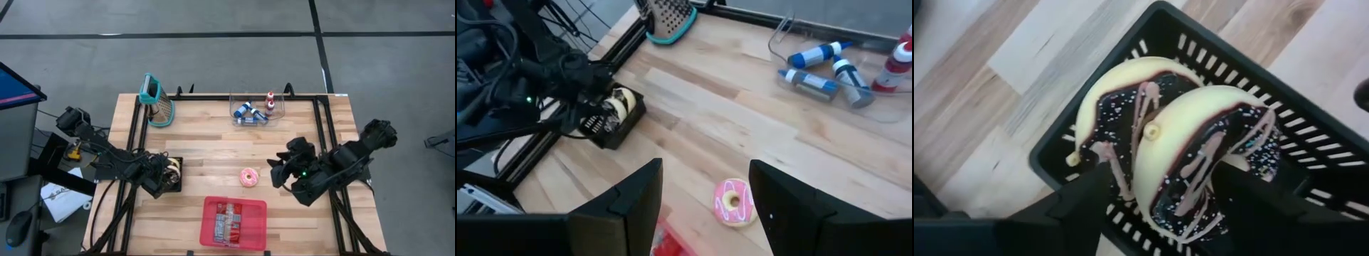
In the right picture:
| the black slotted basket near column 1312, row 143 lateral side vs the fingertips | right |
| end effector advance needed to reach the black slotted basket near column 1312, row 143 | 18 millimeters |
